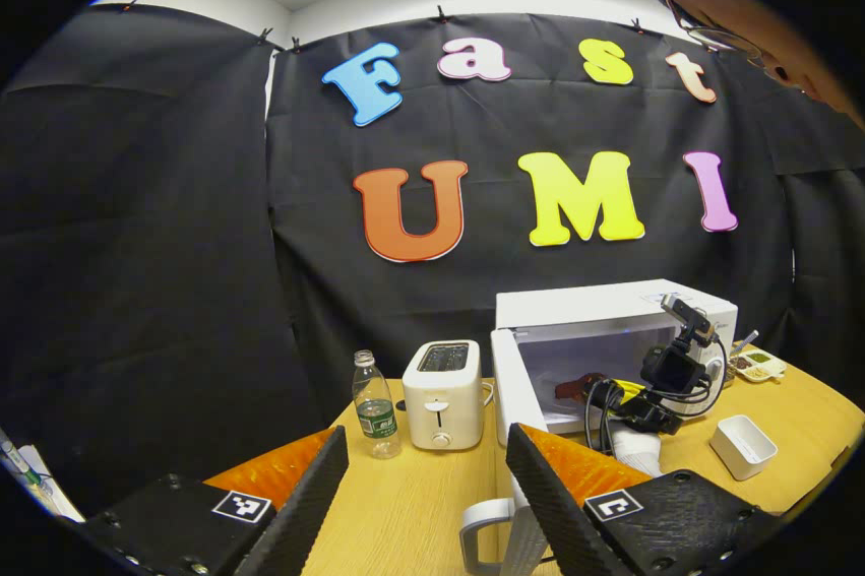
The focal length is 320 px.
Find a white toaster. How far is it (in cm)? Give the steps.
Pixel: (440, 378)
Endpoints: (405, 398), (481, 393)
Span in pixels = sqrt((481 - 405)^2 + (398 - 393)^2) = 76 px
True span ≈ 11.5 cm
Distance from the camera = focal length * true span / span in pixels = 320 * 11.5 / 76 = 48.4 cm
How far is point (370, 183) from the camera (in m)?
0.824
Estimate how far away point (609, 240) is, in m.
0.787
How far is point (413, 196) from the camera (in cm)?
82.3
